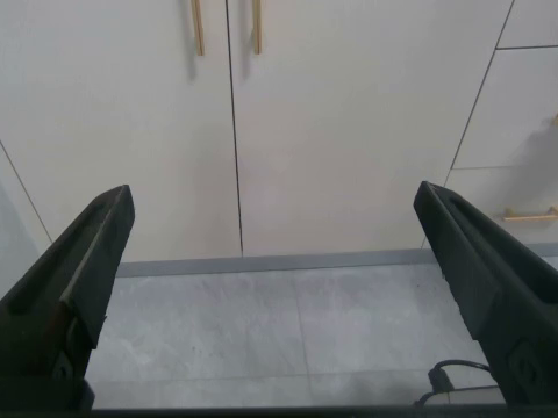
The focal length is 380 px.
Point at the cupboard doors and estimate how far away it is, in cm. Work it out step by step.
Location: (344, 128)
Endpoints: (236, 127), (463, 127)
Size in the image = 463 - 236 = 227 px
True size ≈ 41.0 cm
Depth = focal length * true size / size in the image = 380 * 41.0 / 227 = 68.6 cm
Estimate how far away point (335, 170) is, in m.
0.735
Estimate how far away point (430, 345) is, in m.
0.830
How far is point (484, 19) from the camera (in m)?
0.559
